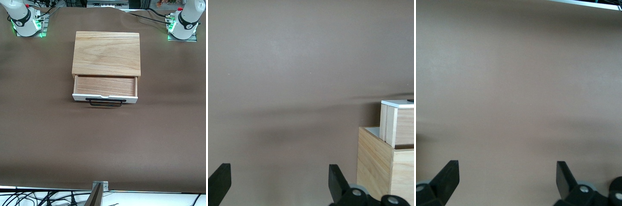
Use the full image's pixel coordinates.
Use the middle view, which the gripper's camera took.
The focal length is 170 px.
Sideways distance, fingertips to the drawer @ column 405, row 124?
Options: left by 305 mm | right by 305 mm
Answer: right by 305 mm
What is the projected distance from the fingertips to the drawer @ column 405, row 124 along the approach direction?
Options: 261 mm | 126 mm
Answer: 261 mm
